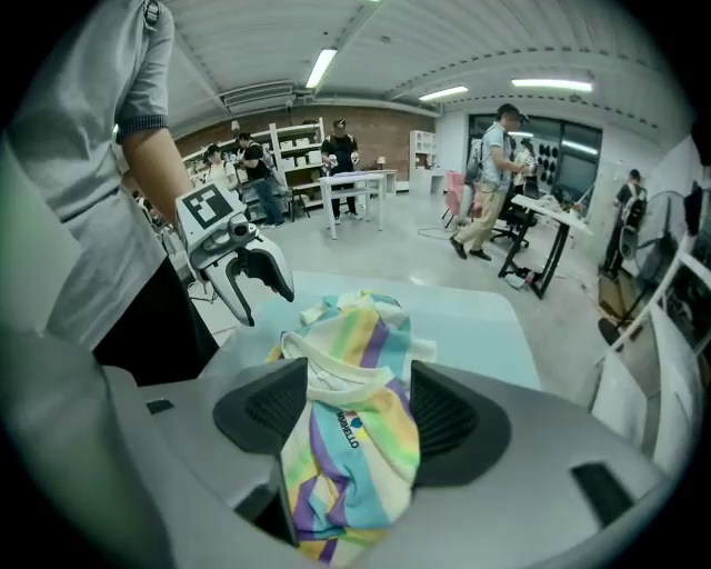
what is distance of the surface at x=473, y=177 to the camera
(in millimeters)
It's 1377 millimeters away.
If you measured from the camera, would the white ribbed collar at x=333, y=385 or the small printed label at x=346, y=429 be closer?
Should be the small printed label.
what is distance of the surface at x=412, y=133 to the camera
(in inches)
146.3 inches from the camera.
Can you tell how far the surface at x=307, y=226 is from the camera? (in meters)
About 2.826 meters.
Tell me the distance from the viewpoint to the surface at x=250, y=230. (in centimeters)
21.9 centimeters from the camera.
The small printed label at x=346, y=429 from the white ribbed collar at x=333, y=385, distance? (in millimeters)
63 millimeters
